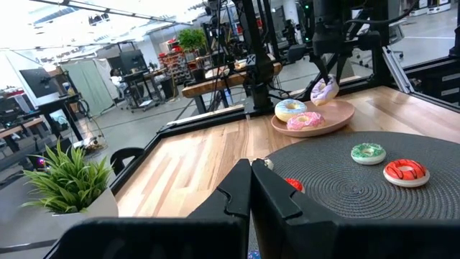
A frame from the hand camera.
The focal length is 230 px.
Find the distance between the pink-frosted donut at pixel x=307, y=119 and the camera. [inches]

It's 20.8 inches away.

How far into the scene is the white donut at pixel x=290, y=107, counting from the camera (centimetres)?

It's 62.1 centimetres away.

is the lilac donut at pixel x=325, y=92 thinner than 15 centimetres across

yes

